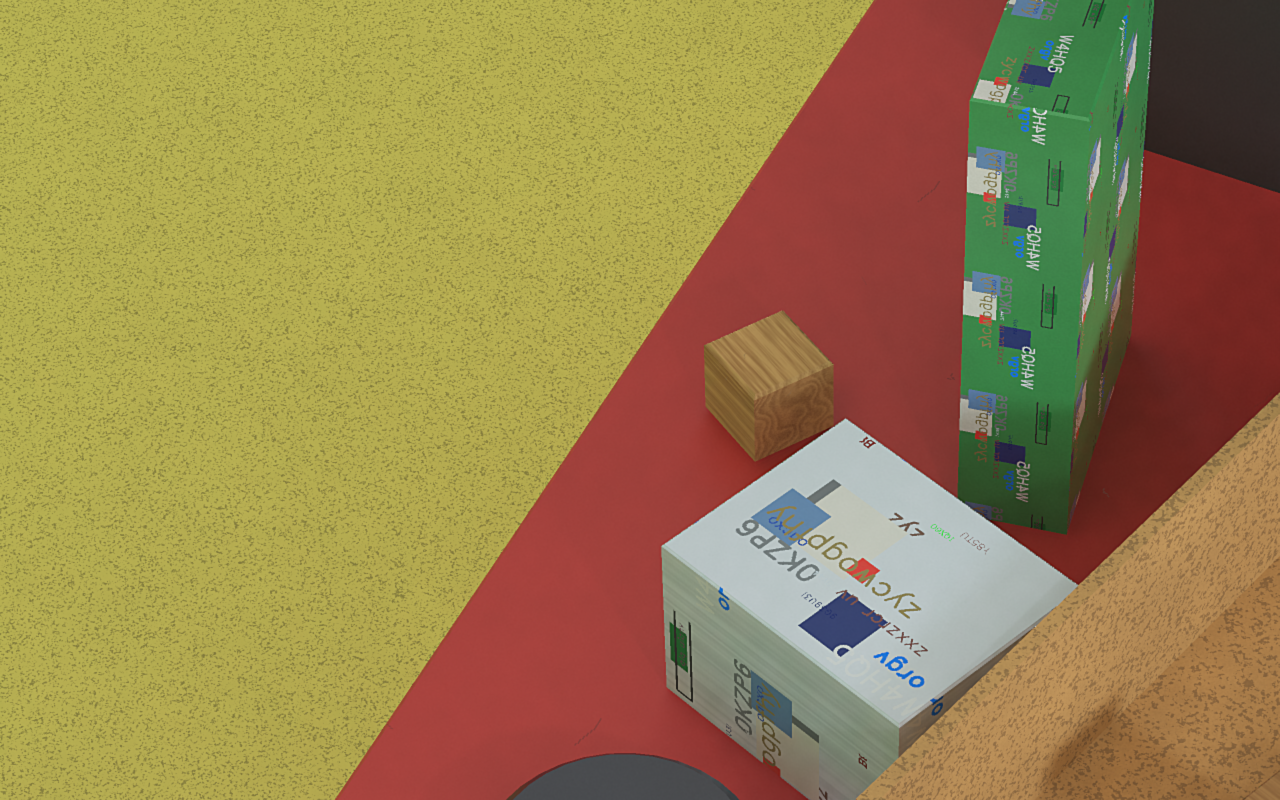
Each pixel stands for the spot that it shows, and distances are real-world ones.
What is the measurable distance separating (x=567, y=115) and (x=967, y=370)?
1.17 m

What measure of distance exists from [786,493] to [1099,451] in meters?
0.15

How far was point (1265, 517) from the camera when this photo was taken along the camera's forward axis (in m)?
1.38

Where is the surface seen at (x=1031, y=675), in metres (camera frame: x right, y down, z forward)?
(0.116, 0.082, 1.285)

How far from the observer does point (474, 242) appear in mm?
2446

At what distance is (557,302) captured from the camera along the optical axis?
2.41m

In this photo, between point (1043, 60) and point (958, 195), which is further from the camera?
point (958, 195)

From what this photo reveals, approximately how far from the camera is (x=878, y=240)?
151.8 centimetres

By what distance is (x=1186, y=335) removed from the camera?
4.854 ft

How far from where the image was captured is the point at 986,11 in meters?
1.60

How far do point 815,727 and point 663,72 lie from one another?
1.27 metres

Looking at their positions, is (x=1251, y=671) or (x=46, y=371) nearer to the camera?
(x=1251, y=671)

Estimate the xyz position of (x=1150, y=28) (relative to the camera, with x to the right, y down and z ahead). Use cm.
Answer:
(16.2, -11.8, 138.0)

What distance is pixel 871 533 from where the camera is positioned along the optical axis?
4.350 feet

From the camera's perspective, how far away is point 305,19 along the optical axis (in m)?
2.59

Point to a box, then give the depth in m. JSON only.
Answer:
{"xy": [842, 611], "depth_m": 1.303}

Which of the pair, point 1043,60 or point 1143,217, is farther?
point 1143,217

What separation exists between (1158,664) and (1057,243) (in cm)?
14.0
